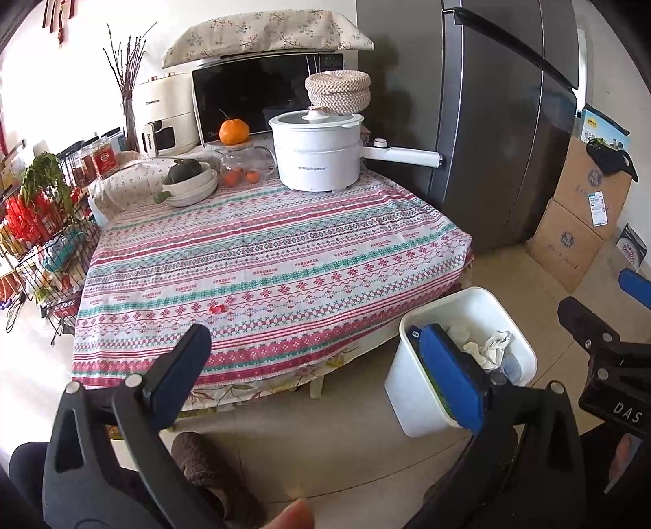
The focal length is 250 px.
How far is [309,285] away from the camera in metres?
0.38

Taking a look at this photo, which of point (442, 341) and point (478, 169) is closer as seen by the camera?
point (442, 341)

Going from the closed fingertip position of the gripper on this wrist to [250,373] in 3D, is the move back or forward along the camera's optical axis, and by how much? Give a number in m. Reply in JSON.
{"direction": "forward", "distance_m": 0.166}

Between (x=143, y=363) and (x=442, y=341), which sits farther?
(x=143, y=363)

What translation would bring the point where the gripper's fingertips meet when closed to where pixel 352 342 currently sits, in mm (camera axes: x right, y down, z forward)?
(56, 92, 221)

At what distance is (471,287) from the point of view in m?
0.41

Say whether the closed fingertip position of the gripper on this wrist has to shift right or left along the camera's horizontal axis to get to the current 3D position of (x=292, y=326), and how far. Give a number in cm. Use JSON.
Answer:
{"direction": "left", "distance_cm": 3.0}

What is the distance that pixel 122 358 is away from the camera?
26.5 centimetres

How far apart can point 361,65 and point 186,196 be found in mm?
839

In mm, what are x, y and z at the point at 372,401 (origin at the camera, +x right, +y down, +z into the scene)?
(133, 337, 500)

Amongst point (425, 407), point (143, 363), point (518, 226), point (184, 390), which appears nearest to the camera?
point (184, 390)

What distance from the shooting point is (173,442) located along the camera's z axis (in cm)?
37.7

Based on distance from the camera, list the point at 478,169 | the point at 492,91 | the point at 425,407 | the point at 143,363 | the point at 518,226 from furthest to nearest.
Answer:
the point at 518,226 > the point at 478,169 > the point at 492,91 > the point at 425,407 > the point at 143,363

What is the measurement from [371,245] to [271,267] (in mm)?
182

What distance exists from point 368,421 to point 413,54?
95.3 centimetres

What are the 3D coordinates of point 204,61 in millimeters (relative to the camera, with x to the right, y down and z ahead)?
(-300, -530, 475)

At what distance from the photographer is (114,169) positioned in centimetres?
64.3

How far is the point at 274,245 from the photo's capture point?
0.46 m

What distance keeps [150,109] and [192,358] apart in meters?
0.85

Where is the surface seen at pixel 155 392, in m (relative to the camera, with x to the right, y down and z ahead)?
(-0.053, 0.045, 0.062)

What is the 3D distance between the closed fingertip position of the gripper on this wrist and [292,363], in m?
0.21

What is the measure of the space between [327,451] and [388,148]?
711 millimetres

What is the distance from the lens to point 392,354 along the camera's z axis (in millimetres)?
589

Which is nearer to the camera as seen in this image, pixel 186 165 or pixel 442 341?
pixel 442 341

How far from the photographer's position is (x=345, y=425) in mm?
464

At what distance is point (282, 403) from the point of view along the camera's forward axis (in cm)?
50.6

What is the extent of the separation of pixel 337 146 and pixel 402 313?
369 mm
